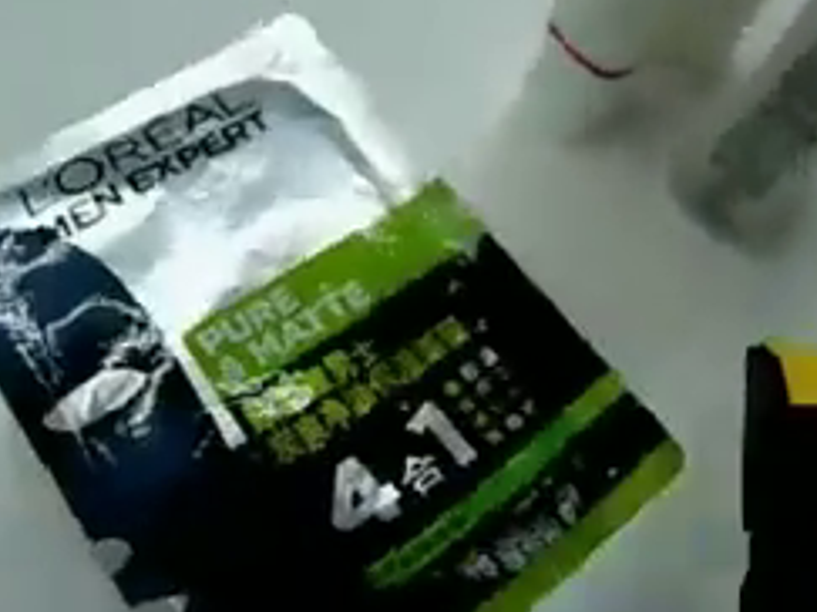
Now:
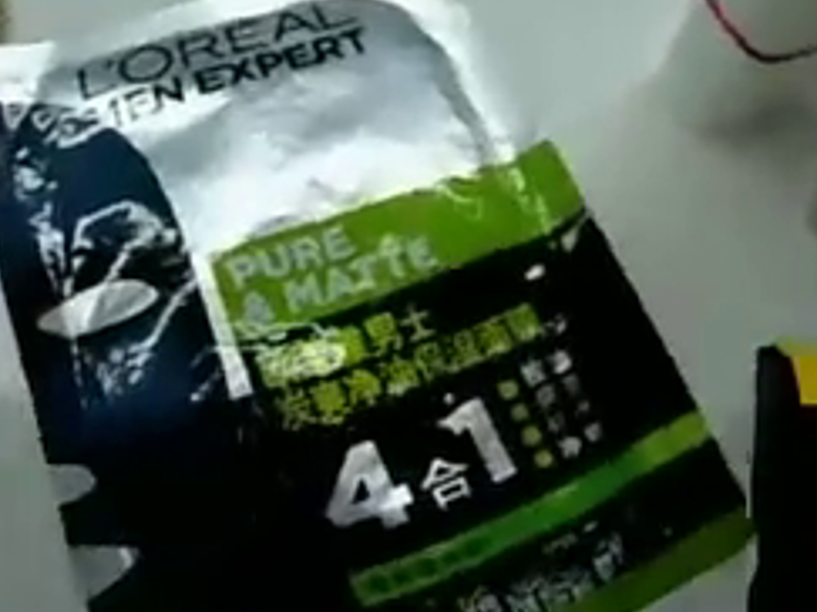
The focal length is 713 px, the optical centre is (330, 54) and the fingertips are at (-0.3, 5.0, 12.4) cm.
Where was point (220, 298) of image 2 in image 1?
[199, 367]
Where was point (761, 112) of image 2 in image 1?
[614, 114]
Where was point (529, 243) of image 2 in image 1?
[442, 265]
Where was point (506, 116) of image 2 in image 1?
[398, 162]
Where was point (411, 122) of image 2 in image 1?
[320, 184]
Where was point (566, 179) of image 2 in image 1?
[459, 205]
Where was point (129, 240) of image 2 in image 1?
[105, 335]
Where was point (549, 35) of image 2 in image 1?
[420, 83]
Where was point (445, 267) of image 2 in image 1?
[378, 300]
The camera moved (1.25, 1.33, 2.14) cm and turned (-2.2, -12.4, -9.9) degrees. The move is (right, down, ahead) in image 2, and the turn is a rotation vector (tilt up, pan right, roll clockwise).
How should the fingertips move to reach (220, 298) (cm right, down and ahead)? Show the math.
In image 1: (199, 367)
Lens distortion: too large to triangulate
Estimated depth ≈ 12.7 cm
Right of the camera ≈ -2.1 cm
Down from the camera ≈ 4.6 cm
From the fingertips = (right, down, depth) - fingertips = (-2.1, 4.6, 12.7) - (-0.3, 5.0, 12.4) = (-1.8, -0.4, 0.3) cm
Would the fingertips close on that exact spot? yes
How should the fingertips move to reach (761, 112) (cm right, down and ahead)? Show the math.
In image 1: (614, 114)
Lens distortion: noticeable, but triangulation still works here
Corrected for the turn = (614, 114) rotated by (2.2, 12.4, 9.9) degrees = (796, 160)
Shift in y = 160 - 112 = 48 px
Pixels from centre = 160 - 54 = 106 px
Depth = (focal length × move down - pixels from centre × move ahead) / shift = (713 × 1.33 - 106 × 2.14) / 48 = (948.29 - 226.84) / 48 = 721.45 / 48 = 15.0 cm
Right of the camera ≈ 10.5 cm
Down from the camera ≈ 1.4 cm
From the fingertips = (right, down, depth) - fingertips = (10.5, 1.4, 15.0) - (-0.3, 5.0, 12.4) = (10.8, -3.6, 2.6) cm
Would the fingertips close on that exact spot? no
